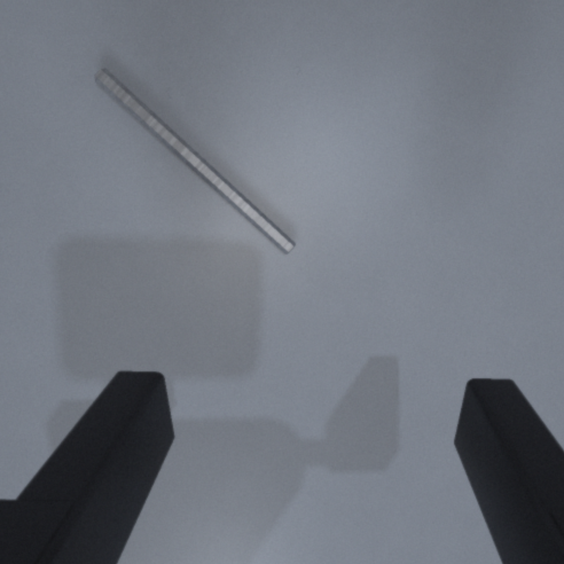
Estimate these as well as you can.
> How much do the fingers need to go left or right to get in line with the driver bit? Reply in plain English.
Roughly 3.7 cm left.
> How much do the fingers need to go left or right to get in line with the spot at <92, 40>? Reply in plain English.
Roughly 6.3 cm left.
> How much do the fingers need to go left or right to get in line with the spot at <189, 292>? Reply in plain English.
Roughly 4.1 cm left.
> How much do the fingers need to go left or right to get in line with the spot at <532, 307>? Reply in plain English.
Roughly 7.9 cm right.
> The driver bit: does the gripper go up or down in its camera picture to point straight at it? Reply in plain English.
Up in the wrist-cam view.
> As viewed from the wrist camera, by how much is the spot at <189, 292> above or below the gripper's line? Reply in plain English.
Offset is 1.1 cm up.
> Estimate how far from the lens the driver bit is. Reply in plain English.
Approximately 12.2 cm.
